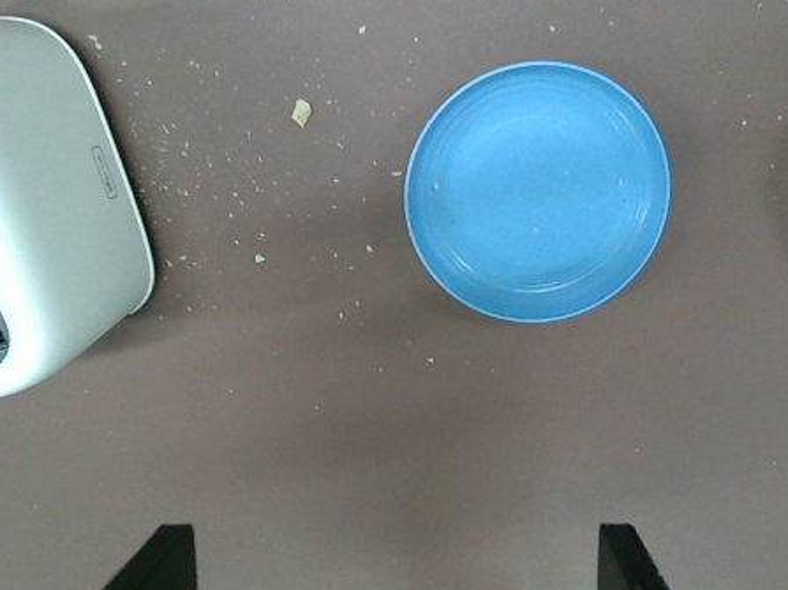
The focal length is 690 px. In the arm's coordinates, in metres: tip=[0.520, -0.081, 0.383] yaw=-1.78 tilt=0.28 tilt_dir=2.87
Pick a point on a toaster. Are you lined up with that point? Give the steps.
Toaster: pixel (6, 201)
Going straight down, the gripper lands at: (436, 183)
Gap right in the image ≈ -0.238 m
Gap up in the image ≈ 0.028 m (measured parallel to the ground, though from here the point appears below the landing spot)
Image right, in the arm's axes = (cos(yaw), sin(yaw)) = (cos(-1.78), sin(-1.78)) = (-0.208, -0.978)
Image up, in the arm's axes = (-sin(yaw), cos(yaw)) = (0.978, -0.208)
Move = gap right * image right + gap up * image up = -0.238 * (-0.208, -0.978) + 0.028 * (0.978, -0.208) = (0.077, 0.227) m
Target = tip + move = (0.520, -0.081) + (0.077, 0.227) = (0.597, 0.146) m
Length of the move = sqrt(0.077^2 + 0.227^2) = 0.240 m
Lined up (within 0.02 m)? 0.240 >= 0.02, so no
